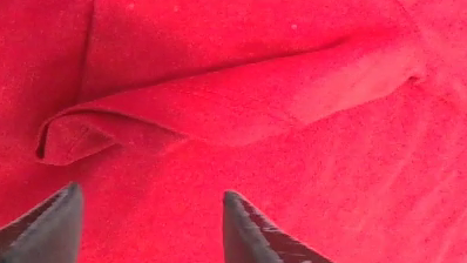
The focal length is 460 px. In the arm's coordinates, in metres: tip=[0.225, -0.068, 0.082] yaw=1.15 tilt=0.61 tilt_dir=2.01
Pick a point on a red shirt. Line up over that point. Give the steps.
Red shirt: pixel (310, 36)
Spot straight below the gripper: (96, 128)
Offset right in the image ~ 0.118 m
Offset up in the image ~ 0.031 m
Image right, in the arm's axes = (cos(yaw), sin(yaw)) = (cos(1.15), sin(1.15)) = (0.408, 0.913)
Image up, in the arm's axes = (-sin(yaw), cos(yaw)) = (-0.913, 0.408)
Move = offset right * image right + offset up * image up = 0.118 * (0.408, 0.913) + 0.031 * (-0.913, 0.408) = (0.020, 0.120) m
Goal = tip + move = (0.225, -0.068) + (0.020, 0.120) = (0.245, 0.052) m
Distance to move = sqrt(0.020**2 + 0.120**2) = 0.122 m
Already lined up (within 0.02 m)? 0.122 >= 0.02, so no
